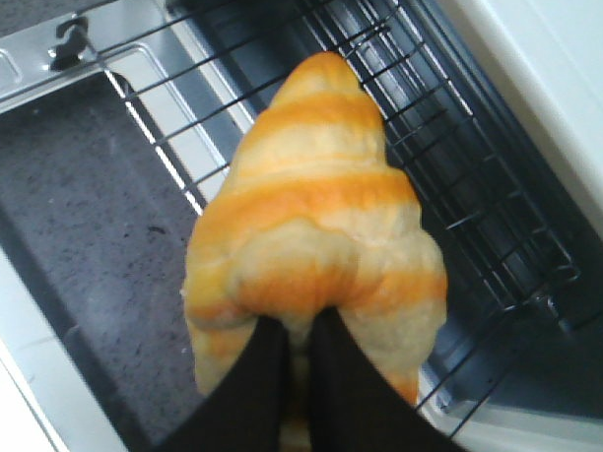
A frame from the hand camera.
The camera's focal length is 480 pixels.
### What's the distance from my viewpoint to the surface at (300, 353)?
That's 0.104 m.

### Measure how far the surface at (233, 235) and the surface at (279, 158) are from each other.
Estimated: 0.023 m.

### The surface at (41, 377) is less than 0.1 m from camera, true? Yes or no?
no

### Is the surface at (427, 385) more than 0.6 m from where the picture was taken? Yes or no?
no

### please estimate depth for the surface at (355, 166)
Maybe 0.117 m.

### What's the depth to the surface at (279, 158)?
0.118 m, roughly.

